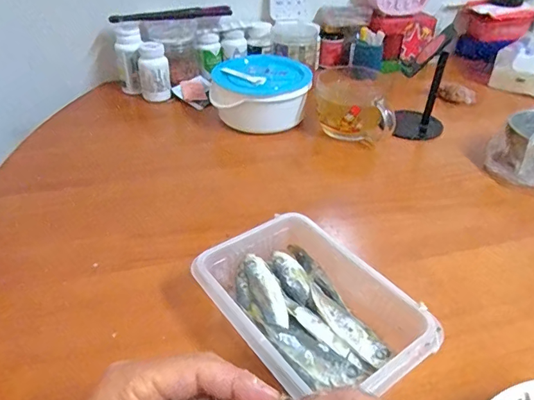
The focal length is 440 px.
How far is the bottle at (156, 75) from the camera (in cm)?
75.1
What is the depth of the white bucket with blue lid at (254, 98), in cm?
69.8
